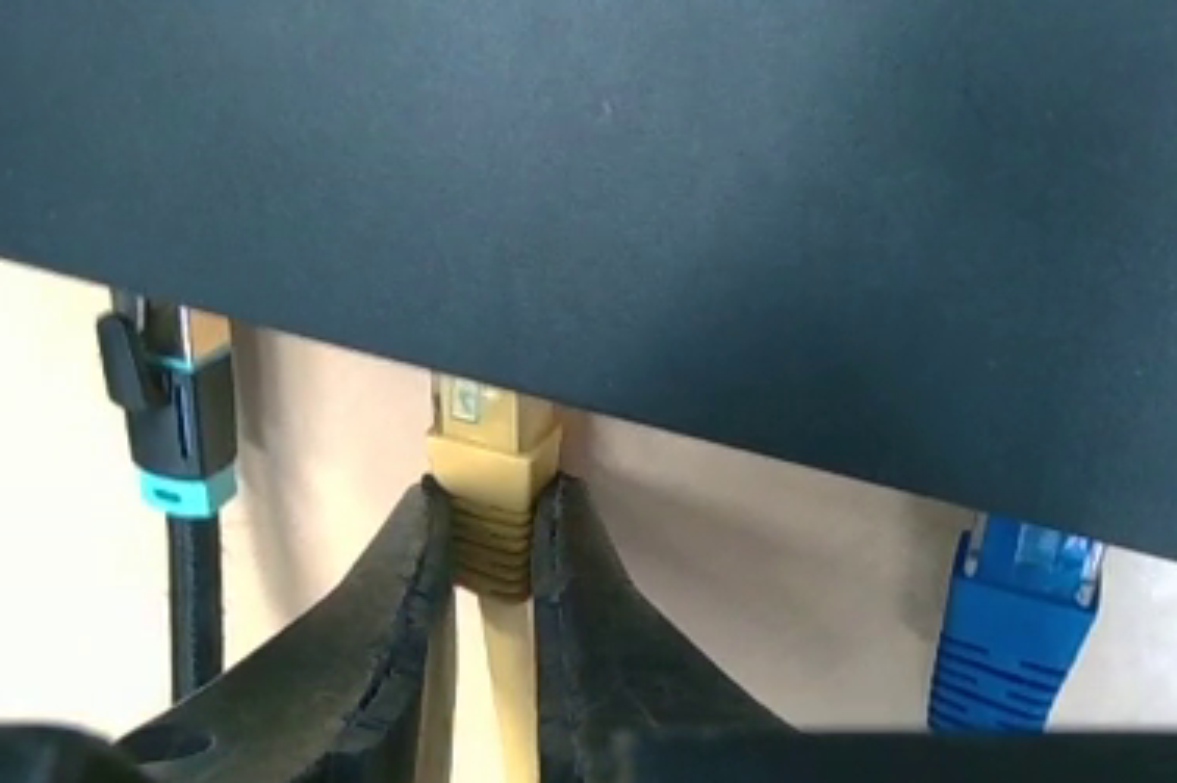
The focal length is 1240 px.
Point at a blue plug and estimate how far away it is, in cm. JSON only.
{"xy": [1016, 612], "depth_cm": 12.0}
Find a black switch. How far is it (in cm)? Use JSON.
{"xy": [728, 120], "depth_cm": 9.9}
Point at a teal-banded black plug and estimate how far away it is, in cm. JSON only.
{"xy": [176, 425], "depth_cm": 15.1}
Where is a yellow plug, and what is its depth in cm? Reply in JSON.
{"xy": [488, 457], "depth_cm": 13.6}
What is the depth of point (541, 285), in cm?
11.1
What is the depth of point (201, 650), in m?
0.161
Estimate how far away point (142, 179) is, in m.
0.123
